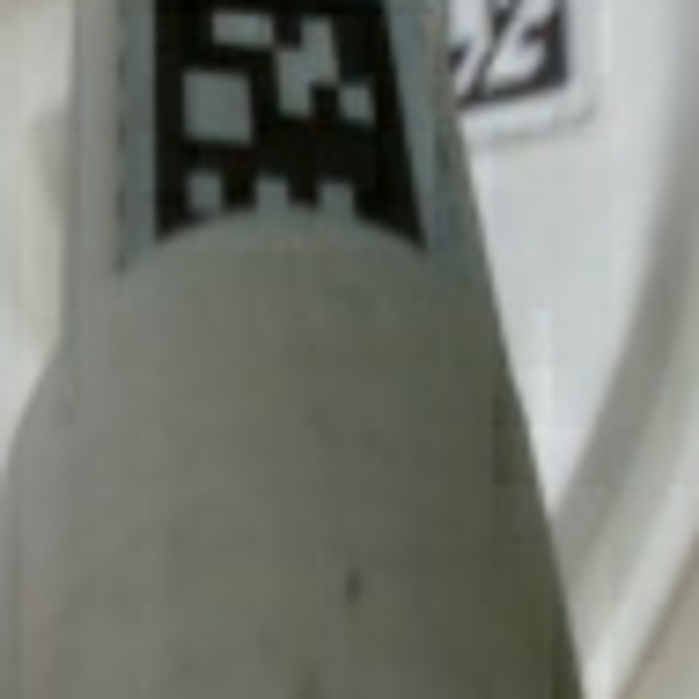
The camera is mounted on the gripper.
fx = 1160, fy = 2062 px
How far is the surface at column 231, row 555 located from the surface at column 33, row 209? 11.3 centimetres
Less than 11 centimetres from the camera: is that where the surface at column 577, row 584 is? no
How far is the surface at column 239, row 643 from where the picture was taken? Looks like 6.9 centimetres.
